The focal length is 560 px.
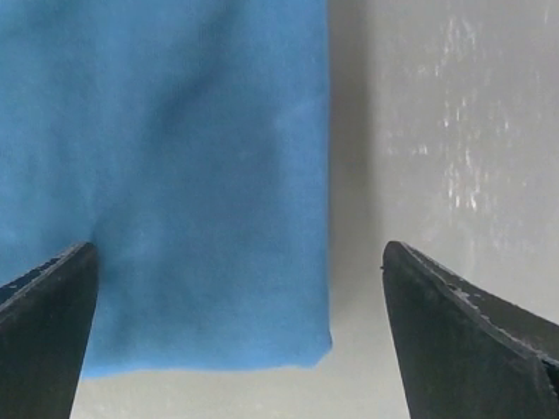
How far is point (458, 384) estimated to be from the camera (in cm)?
10.1

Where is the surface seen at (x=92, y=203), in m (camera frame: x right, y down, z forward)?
(-0.055, -0.002, 0.160)

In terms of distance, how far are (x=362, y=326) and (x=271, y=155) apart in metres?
0.064

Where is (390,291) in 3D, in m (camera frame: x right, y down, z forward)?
(0.028, 0.021, 0.146)

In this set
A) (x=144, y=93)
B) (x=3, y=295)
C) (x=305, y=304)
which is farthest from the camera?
(x=305, y=304)

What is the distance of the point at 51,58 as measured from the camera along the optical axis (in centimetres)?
14.8

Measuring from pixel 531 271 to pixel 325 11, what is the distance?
10.0 cm

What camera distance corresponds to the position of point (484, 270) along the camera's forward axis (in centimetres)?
17.3

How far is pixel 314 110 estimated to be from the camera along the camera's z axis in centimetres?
15.5

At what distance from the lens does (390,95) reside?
0.157 metres

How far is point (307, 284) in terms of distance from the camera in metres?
0.169

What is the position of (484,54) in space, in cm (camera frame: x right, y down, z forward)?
(5.7, -4.3, 15.3)

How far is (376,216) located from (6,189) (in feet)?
0.362

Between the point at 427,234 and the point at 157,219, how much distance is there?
0.081 metres

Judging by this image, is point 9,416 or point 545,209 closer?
point 9,416

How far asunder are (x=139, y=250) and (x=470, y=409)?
10.3 cm

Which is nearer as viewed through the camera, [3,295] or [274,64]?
[3,295]

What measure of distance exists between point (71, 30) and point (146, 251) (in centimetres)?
6.6

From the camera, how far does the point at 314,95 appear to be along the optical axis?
153mm

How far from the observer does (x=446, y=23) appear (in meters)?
0.150

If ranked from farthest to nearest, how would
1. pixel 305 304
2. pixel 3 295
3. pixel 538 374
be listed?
1. pixel 305 304
2. pixel 3 295
3. pixel 538 374

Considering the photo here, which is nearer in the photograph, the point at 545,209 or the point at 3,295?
the point at 3,295

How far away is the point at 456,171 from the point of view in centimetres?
16.3
